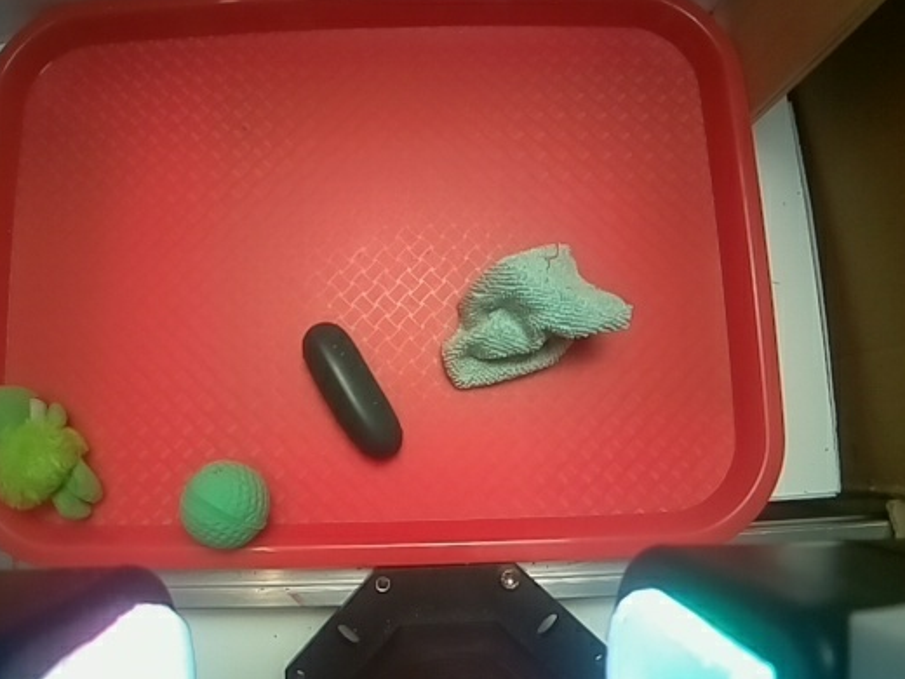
If the fuzzy yellow-green plush toy were stacked directly on top of the pale green dimpled ball, which way would the fuzzy yellow-green plush toy have to shift sideways in the image: left or right?
[A] left
[B] right
-> B
Quick one: tapping the pale green dimpled ball to move it nearer the fuzzy yellow-green plush toy. left or right side, as seen in the image?
[A] left
[B] right
-> B
